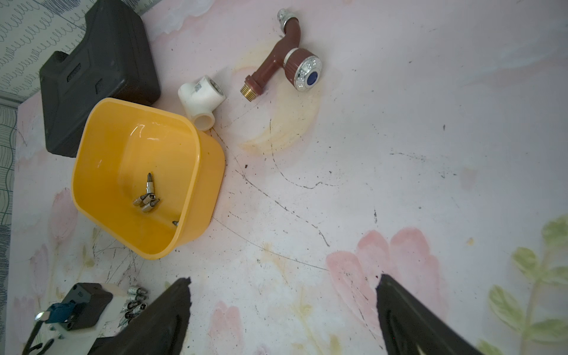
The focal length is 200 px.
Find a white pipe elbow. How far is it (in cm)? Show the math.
Position in the image: (201, 98)
Opposite edges: (185, 111), (224, 95)
Span in pixels = √((224 - 185)² + (111 - 95)²) = 42 px
Physical span ≈ 5.8 cm
Distance from the camera = focal length · physical span / span in pixels = 200 · 5.8 / 42 = 27.6 cm
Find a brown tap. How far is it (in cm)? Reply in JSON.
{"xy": [285, 64], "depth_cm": 22.9}
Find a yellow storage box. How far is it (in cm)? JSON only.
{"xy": [209, 184], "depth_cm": 24.7}
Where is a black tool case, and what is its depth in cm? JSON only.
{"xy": [98, 76], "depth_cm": 31.3}
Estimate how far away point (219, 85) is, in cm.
30.4
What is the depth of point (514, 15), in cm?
18.2
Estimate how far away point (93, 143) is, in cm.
32.0
